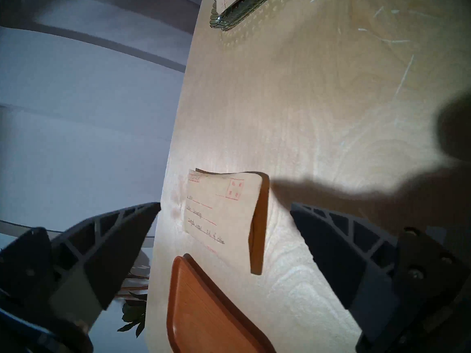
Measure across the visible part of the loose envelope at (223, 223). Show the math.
True size ≈ 8.6 cm
Edges: (220, 258), (228, 173)
Apparent size = √((228 - 220)² + (258 - 173)²) = 85 px
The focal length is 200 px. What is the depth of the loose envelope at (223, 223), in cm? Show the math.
Depth = focal length × true size / apparent size = 200 × 8.6 / 85 = 20.2 cm
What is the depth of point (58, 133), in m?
1.204
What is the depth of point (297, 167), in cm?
15.4
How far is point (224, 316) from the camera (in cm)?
18.9
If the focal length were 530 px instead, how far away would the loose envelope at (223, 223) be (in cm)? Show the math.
Depth = focal length × true size / apparent size = 530 × 8.6 / 85 = 53.6 cm
